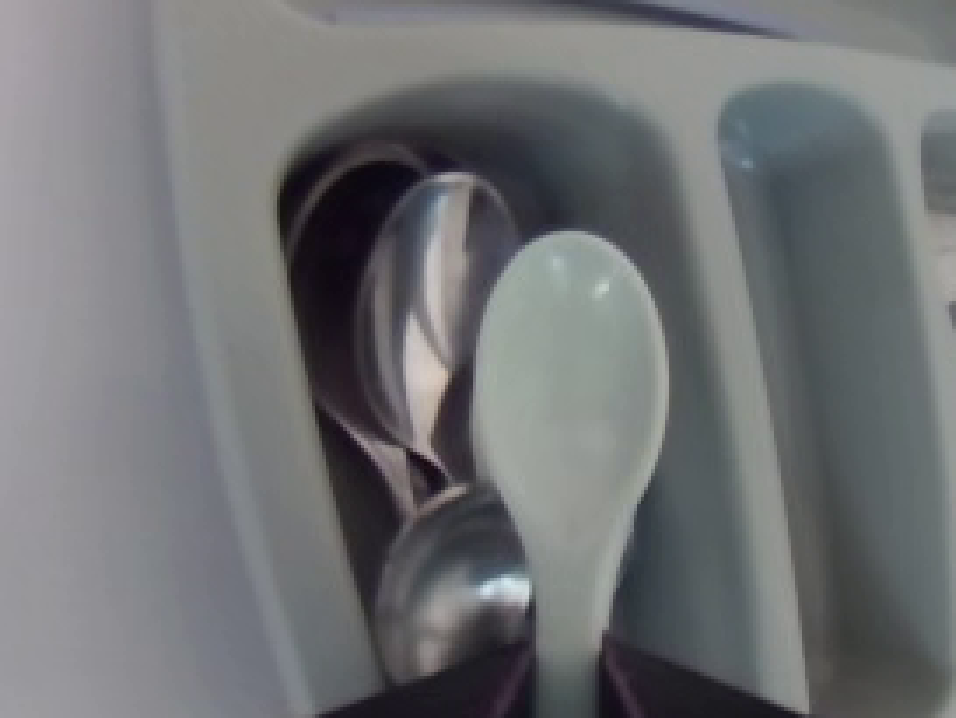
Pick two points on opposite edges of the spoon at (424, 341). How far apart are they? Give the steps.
True size ≈ 3.8 cm
Edge pixels: (405, 443), (456, 174)
Size in the image = √((456 - 405)² + (443 - 174)²) = 274 px
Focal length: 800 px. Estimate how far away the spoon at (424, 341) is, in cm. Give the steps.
Distance = focal length × true size / size in the image = 800 × 3.8 / 274 = 11.1 cm
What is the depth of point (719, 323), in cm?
11.4
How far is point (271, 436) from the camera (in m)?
0.089
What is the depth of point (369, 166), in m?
0.100
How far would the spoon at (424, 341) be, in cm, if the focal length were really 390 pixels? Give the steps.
Distance = focal length × true size / size in the image = 390 × 3.8 / 274 = 5.4 cm
